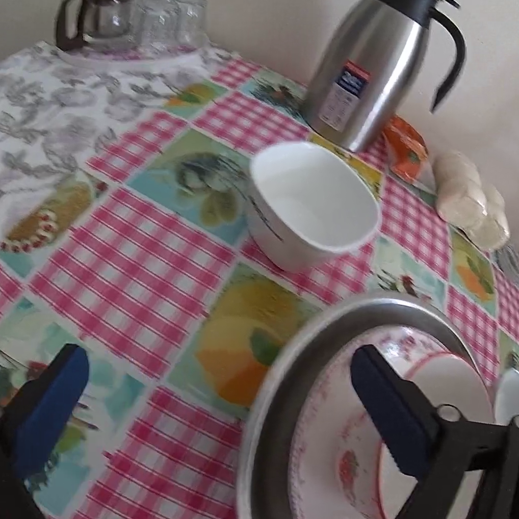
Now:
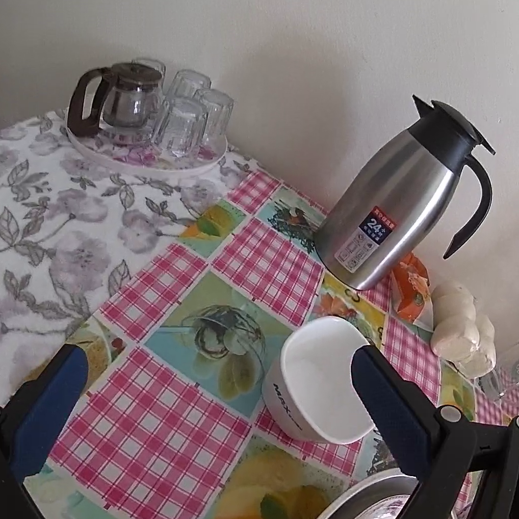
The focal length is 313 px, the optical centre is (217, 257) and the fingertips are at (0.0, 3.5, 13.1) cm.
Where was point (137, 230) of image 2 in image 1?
[122, 105]
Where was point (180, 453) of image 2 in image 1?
[160, 278]
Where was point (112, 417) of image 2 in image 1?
[92, 246]
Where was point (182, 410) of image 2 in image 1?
[162, 236]
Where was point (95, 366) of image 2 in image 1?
[79, 206]
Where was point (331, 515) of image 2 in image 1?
[321, 331]
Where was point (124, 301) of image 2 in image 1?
[109, 154]
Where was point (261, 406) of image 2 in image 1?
[246, 235]
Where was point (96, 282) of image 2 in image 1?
[84, 144]
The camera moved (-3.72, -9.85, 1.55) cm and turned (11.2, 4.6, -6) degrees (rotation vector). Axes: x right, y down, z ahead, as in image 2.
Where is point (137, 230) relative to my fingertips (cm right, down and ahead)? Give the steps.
Match in image 1: (122, 105)
Lens distortion: too large to triangulate
Depth by eye ≈ 34.4 cm
Right of the camera ≈ -8.9 cm
Down from the camera ≈ -3.1 cm
From the fingertips = (right, down, depth) − fingertips = (-8.9, -3.1, 34.4) − (0.0, 3.5, 13.1) = (-8.9, -6.6, 21.3) cm
Between the fingers? no
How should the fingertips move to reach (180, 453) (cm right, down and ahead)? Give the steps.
Match in image 1: (160, 278)
Lens distortion: too large to triangulate
Depth by eye ≈ 21.0 cm
Right of the camera ≈ -2.9 cm
Down from the camera ≈ 15.4 cm
From the fingertips = (right, down, depth) − fingertips = (-2.9, 15.4, 21.0) − (0.0, 3.5, 13.1) = (-2.9, 11.9, 7.9) cm
Between the fingers? no
